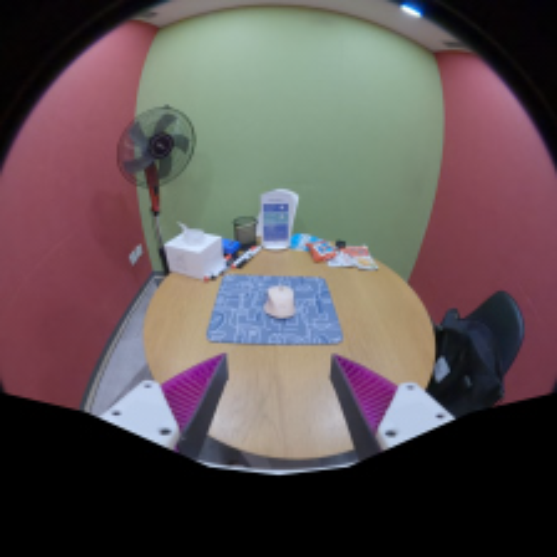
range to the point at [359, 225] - 156 centimeters
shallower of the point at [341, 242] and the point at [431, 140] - The point at [341, 242]
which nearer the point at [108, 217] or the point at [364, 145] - The point at [108, 217]
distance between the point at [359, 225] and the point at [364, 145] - 62 centimeters
